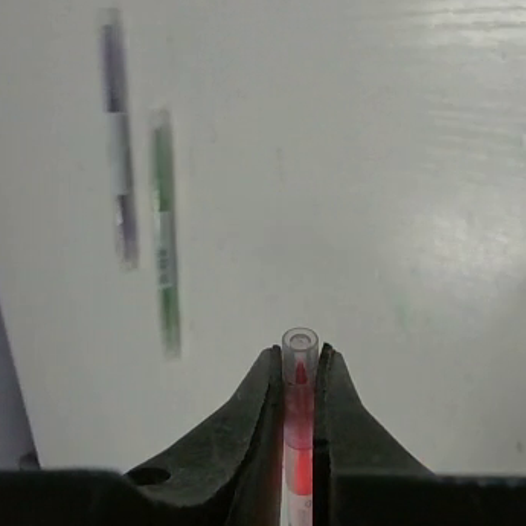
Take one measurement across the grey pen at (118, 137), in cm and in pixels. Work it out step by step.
Real size ~ 15.5 cm
Edge pixels: (109, 9), (129, 269)
Apparent size = sqrt((129 - 109)**2 + (269 - 9)**2) = 261 px
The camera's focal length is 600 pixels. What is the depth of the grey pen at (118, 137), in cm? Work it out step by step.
Depth = focal length * real size / apparent size = 600 * 15.5 / 261 = 35.6 cm
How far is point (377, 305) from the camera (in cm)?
26.9
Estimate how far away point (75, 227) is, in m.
0.422
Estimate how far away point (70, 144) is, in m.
0.391
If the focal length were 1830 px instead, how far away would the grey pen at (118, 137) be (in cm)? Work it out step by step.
Depth = focal length * real size / apparent size = 1830 * 15.5 / 261 = 108.7 cm
